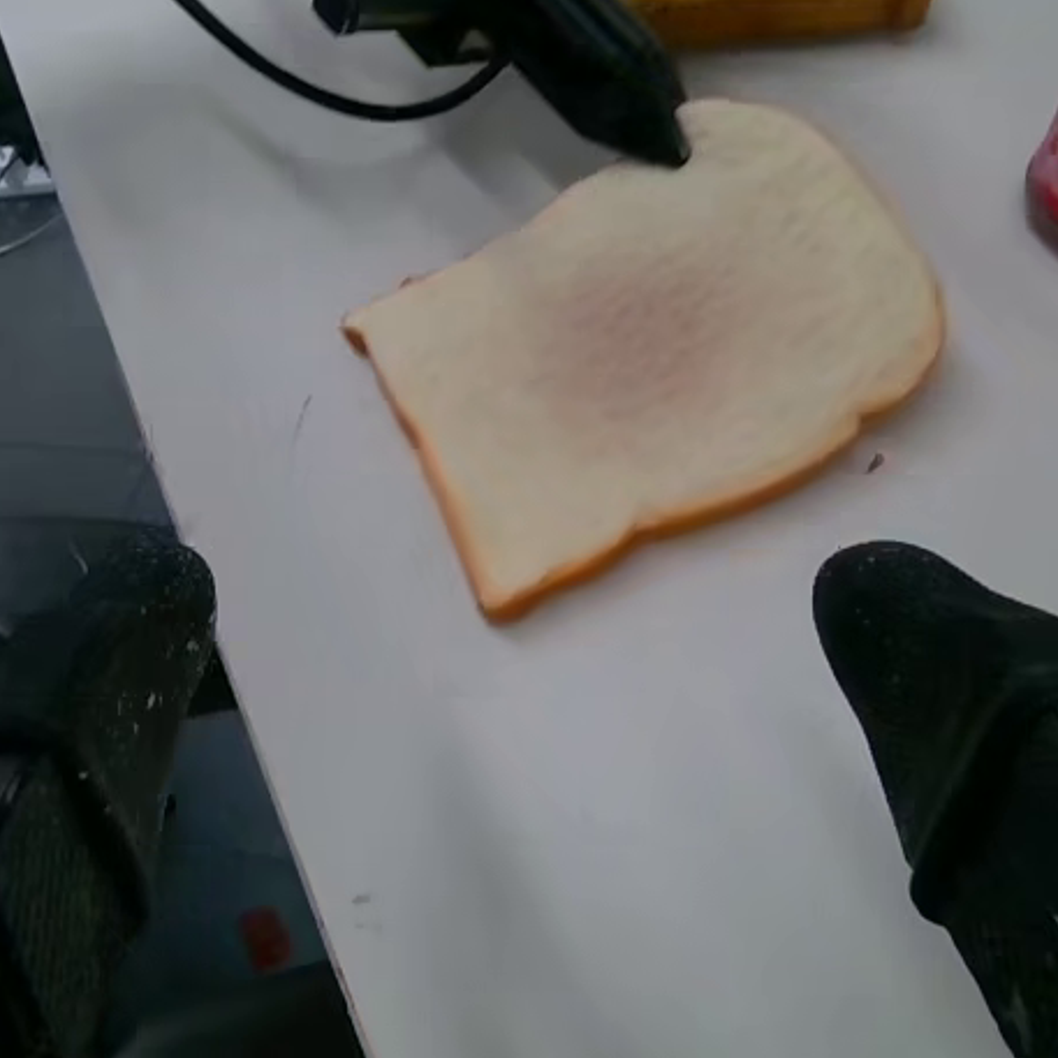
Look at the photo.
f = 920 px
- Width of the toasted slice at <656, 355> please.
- ~15.4 centimeters
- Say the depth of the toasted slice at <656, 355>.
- ~24.9 centimeters
